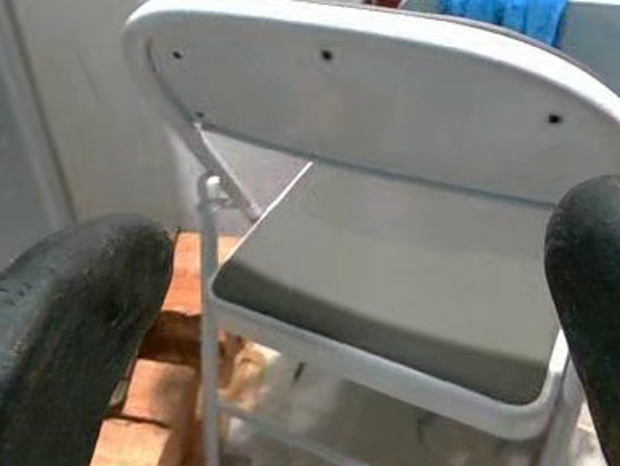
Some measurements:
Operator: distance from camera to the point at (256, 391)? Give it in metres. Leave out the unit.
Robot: 1.108
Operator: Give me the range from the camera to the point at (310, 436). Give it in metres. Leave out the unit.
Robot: 1.036
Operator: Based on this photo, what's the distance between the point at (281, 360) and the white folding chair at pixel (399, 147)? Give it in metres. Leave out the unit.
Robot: 0.737
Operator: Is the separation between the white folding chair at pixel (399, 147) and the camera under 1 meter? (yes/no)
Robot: yes
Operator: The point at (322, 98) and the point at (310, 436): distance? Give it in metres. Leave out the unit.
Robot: 0.699
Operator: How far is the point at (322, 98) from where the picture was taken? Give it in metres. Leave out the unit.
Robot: 0.479
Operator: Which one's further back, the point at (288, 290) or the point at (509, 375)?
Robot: point at (288, 290)
